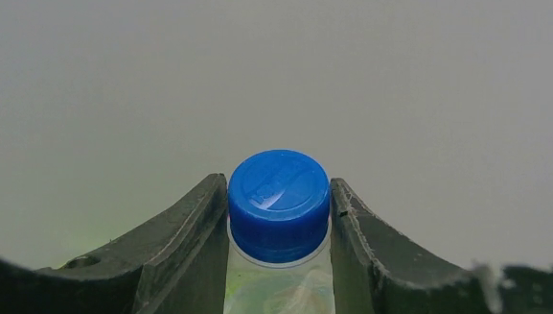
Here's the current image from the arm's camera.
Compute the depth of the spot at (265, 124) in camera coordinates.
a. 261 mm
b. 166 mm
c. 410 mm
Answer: c
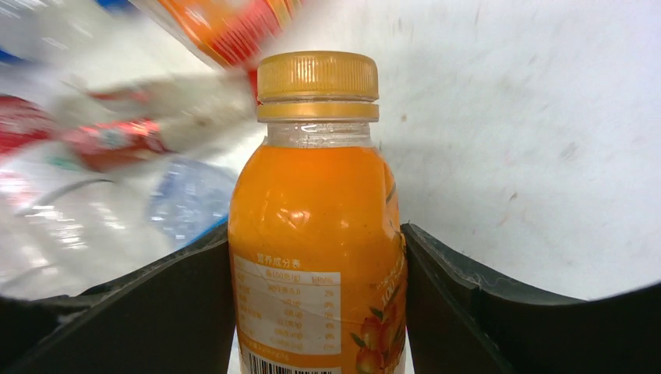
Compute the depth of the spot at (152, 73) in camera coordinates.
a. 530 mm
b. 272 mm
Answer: b
